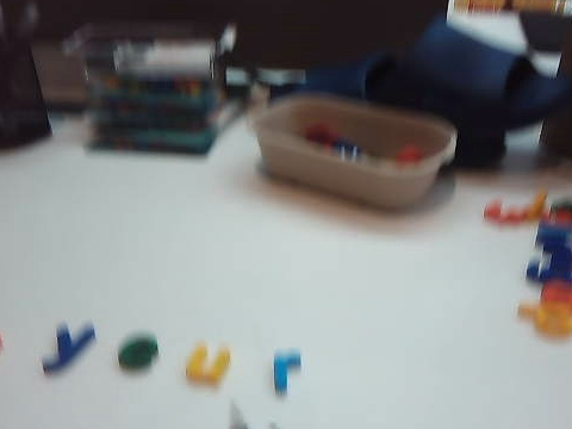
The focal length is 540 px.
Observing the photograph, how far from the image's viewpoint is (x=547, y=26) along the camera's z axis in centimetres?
96.2

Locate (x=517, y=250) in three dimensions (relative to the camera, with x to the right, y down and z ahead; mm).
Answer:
(180, 28, 415)

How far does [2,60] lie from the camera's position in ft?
1.808

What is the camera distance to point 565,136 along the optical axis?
53.5 centimetres

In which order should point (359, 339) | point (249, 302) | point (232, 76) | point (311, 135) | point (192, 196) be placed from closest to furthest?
point (359, 339), point (249, 302), point (192, 196), point (311, 135), point (232, 76)

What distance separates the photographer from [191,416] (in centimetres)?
29.3

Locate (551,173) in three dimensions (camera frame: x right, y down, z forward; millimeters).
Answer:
(259, -40, 524)

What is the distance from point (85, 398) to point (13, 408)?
0.123 ft

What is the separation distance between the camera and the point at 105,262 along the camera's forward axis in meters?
0.412

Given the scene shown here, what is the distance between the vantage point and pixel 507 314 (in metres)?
0.354

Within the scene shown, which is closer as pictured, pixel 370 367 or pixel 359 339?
pixel 370 367

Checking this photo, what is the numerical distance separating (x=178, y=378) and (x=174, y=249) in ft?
0.431

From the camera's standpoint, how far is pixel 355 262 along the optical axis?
1.331 feet

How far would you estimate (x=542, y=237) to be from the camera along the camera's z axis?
0.423m

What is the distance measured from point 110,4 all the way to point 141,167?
0.920 ft

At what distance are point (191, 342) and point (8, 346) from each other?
0.111 meters

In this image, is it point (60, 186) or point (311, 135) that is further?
point (311, 135)

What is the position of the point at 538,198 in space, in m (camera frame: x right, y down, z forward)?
(0.212, -0.014, 0.451)

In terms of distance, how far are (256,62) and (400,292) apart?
1.446 ft

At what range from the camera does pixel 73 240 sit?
0.439 meters

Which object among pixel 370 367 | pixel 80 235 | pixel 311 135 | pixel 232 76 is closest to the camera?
pixel 370 367

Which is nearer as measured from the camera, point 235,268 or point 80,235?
point 235,268

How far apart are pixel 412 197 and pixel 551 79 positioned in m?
0.190
